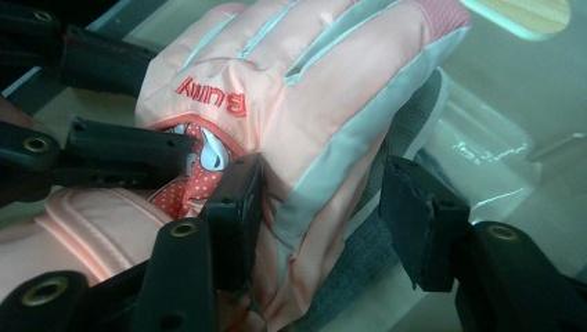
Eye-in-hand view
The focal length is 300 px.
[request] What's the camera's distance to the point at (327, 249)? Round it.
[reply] 9 cm.
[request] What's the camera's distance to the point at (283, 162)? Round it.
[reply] 8 cm.
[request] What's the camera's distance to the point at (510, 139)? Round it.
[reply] 16 cm.
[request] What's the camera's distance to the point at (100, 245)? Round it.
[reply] 7 cm.
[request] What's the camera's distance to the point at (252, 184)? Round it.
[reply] 8 cm.
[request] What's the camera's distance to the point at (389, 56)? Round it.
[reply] 8 cm.
